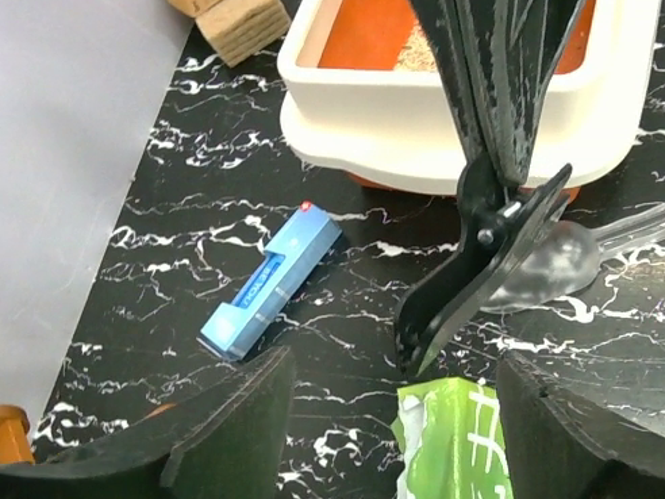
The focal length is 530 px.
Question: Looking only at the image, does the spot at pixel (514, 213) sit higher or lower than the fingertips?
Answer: Higher.

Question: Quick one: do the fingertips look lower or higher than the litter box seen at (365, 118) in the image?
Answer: Lower.

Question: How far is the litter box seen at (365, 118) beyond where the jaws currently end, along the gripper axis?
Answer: 11.0 inches.

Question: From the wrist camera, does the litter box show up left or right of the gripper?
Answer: Left.

